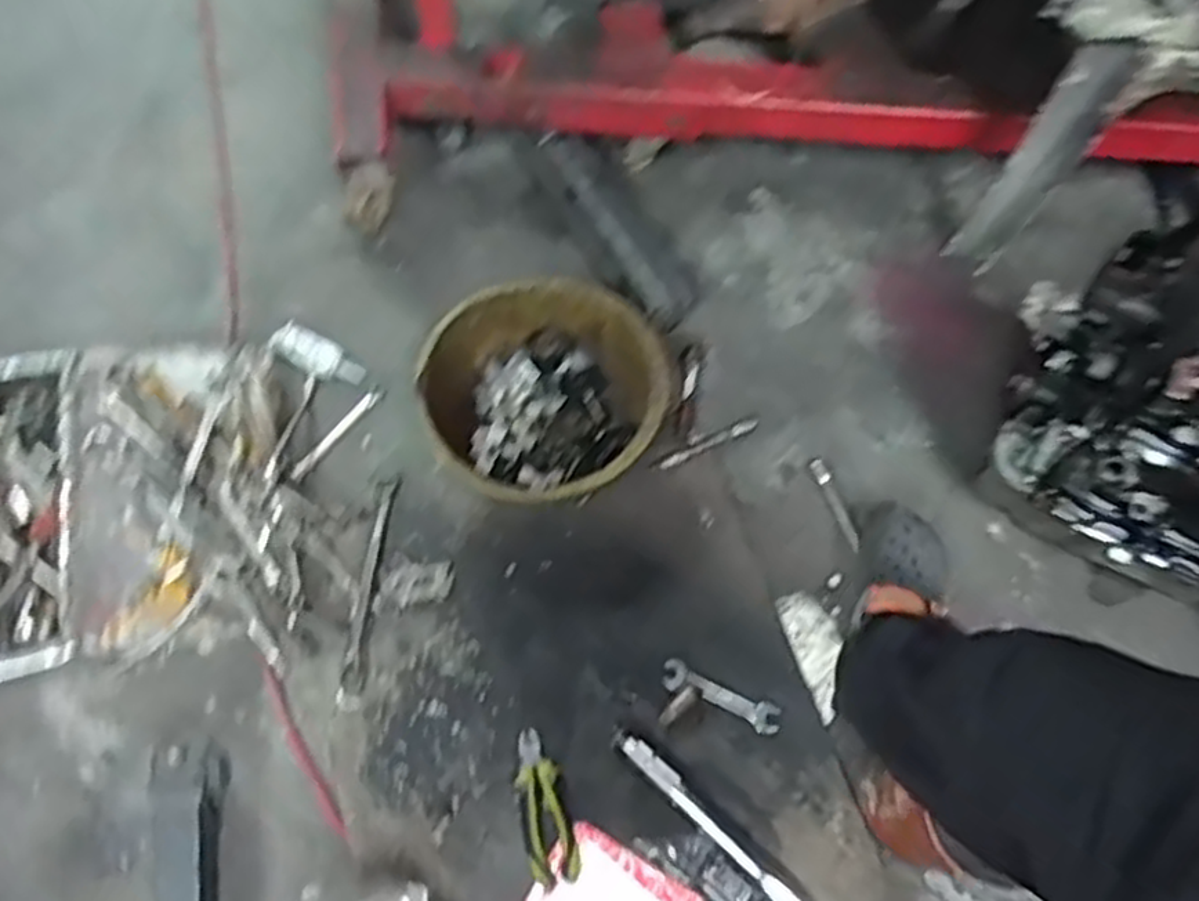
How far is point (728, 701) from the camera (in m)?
1.177
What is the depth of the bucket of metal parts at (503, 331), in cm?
125.1
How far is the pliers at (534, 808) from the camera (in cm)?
112.1
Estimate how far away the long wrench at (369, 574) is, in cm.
122.9
